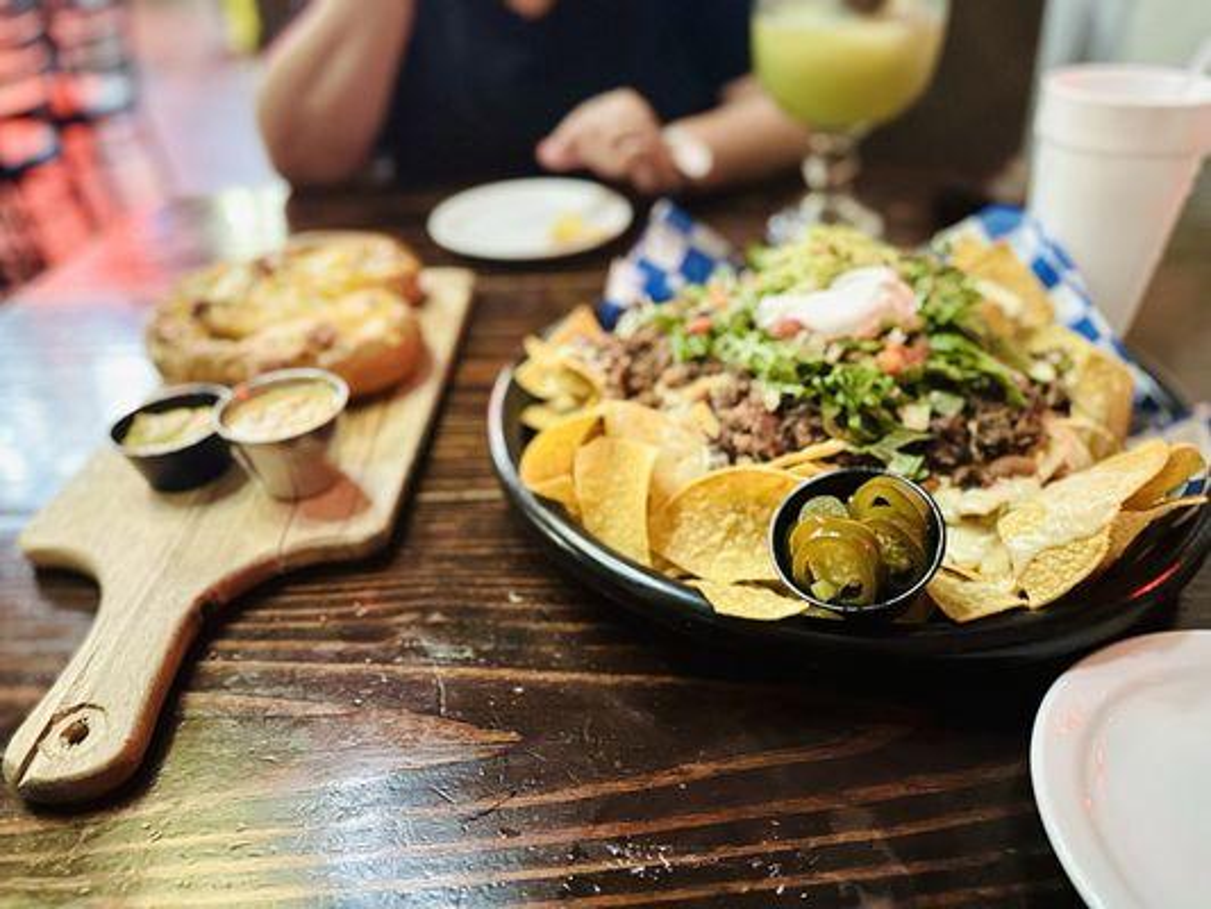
How long is the brisket nacho platter at column 837, row 398 from one end to the other? Reply in plain English. Roughly 30.0 centimetres.
What distance separates the black ramekin at column 844, row 491 from the camera? Reply in plain English. The black ramekin at column 844, row 491 sits about 45.5 centimetres away.
ok so the white plate at column 530, row 219 or the pile of tortilla chips at column 735, row 503, which is the big one
Reply in plain English. The pile of tortilla chips, I'd say.
What does the black ramekin at column 844, row 491 measure across? Reply in plain English. Maybe 6.5 centimetres.
depth from camera for the brisket nacho platter at column 837, row 398
Reply in plain English. That's 50.5 centimetres.
The shredded lettuce — how long is it? Reply in plain English. Looks like 16.7 centimetres.
